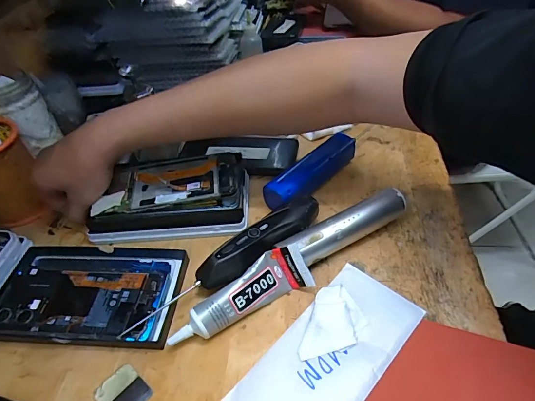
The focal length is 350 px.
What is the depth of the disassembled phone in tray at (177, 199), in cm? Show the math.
Opposite edges: (89, 210), (248, 196)
Real span ≈ 18.5 cm
Span in pixels = √((248 - 89)² + (210 - 196)²) = 160 px
Distance = focal length · real span / span in pixels = 350 · 18.5 / 160 = 40.5 cm
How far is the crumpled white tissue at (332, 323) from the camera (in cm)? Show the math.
Opposite edges: (330, 285), (330, 353)
Real span ≈ 5.8 cm
Span in pixels = 353 - 285 = 68 px
Distance = focal length · real span / span in pixels = 350 · 5.8 / 68 = 29.9 cm
